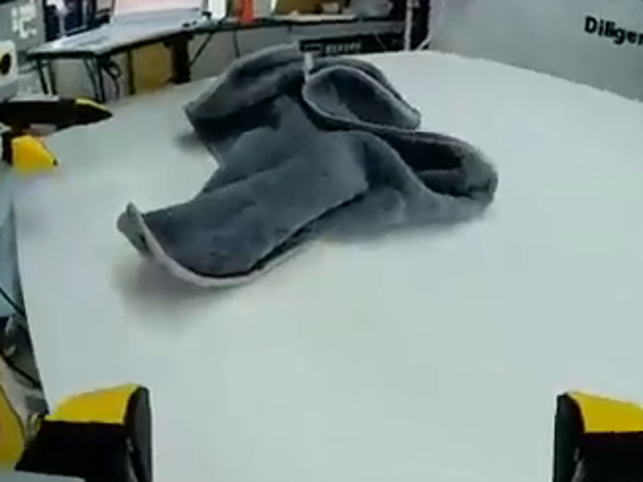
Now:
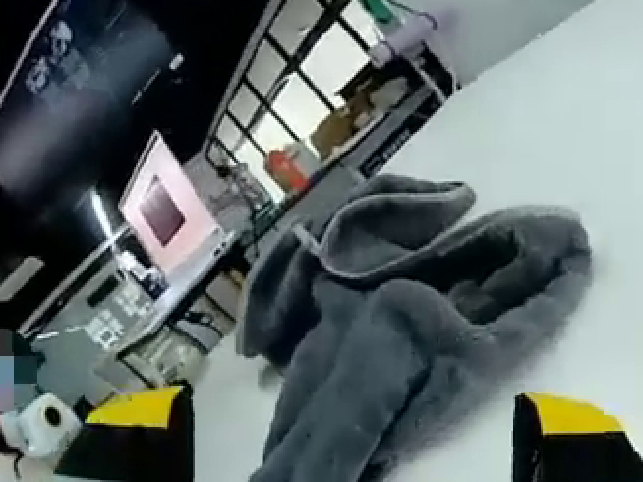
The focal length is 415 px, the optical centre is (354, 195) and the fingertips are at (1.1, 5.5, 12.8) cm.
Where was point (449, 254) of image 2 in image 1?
[410, 141]
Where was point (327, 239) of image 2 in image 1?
[316, 76]
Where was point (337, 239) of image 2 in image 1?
[320, 81]
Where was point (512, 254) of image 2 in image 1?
[453, 166]
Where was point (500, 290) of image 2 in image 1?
[430, 180]
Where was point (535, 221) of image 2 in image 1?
[478, 160]
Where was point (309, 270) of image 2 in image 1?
[283, 87]
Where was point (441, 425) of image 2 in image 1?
[365, 229]
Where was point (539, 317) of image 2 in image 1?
[452, 209]
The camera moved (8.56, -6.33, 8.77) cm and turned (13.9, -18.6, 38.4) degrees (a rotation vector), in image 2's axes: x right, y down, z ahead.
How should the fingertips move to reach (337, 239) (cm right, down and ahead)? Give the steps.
In image 1: (320, 81)
Lens distortion: small
Corrected for the turn = (320, 81) rotated by (-13.9, 18.6, -38.4) degrees = (416, 179)
Shift in x = 416 - 337 = 79 px
Pixels from centre = 416 - 354 = 62 px
Depth = (focal length · move right - pixels from centre · move ahead) / shift = (415 · 8.56 - 62 · 8.77) / 79 = (3552.4 - 543.74) / 79 = 3008.66 / 79 = 38.1 cm
Right of the camera = (x - centre x) · depth / focal length = (337 - 354) · 38.1 / 415 = -1.6 cm
Down from the camera = (y - centre y) · depth / focal length = (239 - 195) · 38.1 / 415 = 4.0 cm
From the fingertips = (right, down, depth) - fingertips = (-1.6, 4.0, 38.1) - (1.1, 5.5, 12.8) = (-2.7, -1.5, 25.3) cm
Is that point where the fingertips would close? no
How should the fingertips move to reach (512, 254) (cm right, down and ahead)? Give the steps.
In image 1: (453, 166)
Lens distortion: small
Corrected for the turn = (453, 166) rotated by (-13.9, 18.6, -38.4) degrees = (589, 153)
Shift in y = 153 - 254 = -101 px
Pixels from centre = 153 - 195 = -42 px
Depth = (focal length · move down - pixels from centre · move ahead) / shift = (415 · (-6.33) - (-42) · 8.77) / (-101) = (-2626.95 - (-368.34)) / (-101) = -2258.61 / (-101) = 22.4 cm
Right of the camera ≈ 9.0 cm
Down from the camera ≈ 3.4 cm
From the fingertips = (right, down, depth) - fingertips = (9.0, 3.4, 22.4) - (1.1, 5.5, 12.8) = (7.9, -2.1, 9.6) cm
Is that point where the fingertips would close? no
